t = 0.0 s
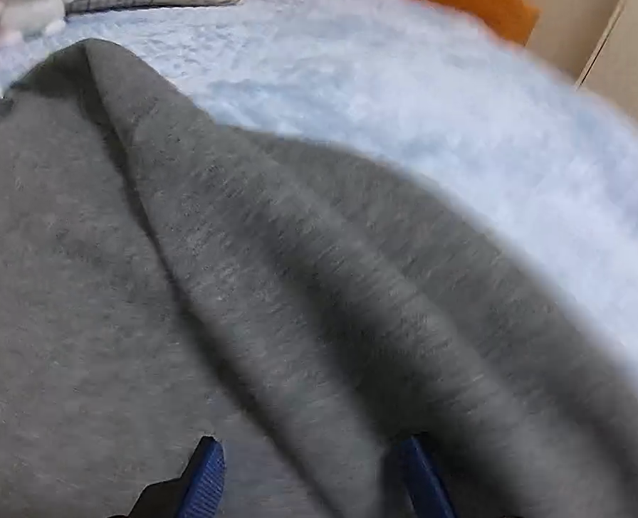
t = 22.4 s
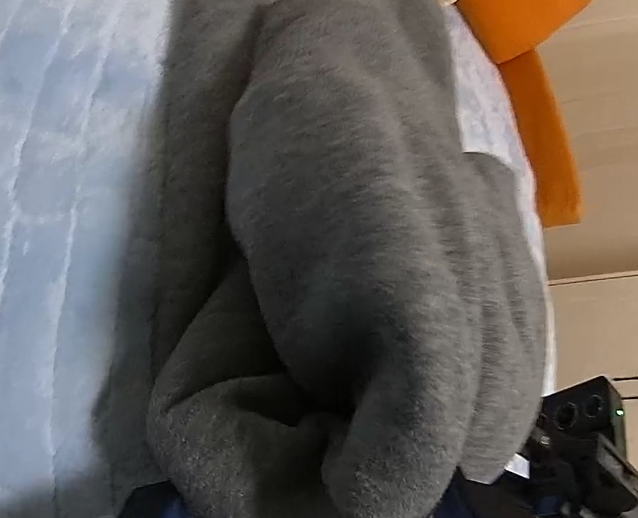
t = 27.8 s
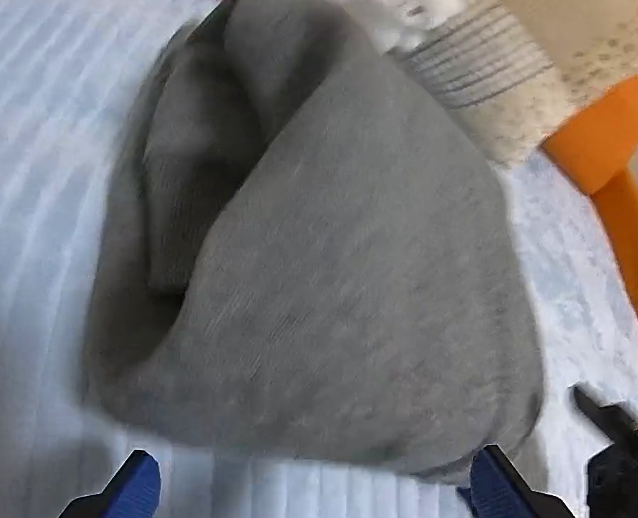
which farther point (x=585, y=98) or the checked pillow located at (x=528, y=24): Point (x=585, y=98)
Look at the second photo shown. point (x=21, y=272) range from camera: 3.4 inches
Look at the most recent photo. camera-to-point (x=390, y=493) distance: 8.0 inches
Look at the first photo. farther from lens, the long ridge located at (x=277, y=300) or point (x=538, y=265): Point (x=538, y=265)
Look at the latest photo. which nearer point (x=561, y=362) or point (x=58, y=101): Point (x=58, y=101)
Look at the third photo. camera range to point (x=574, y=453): 12.7 inches
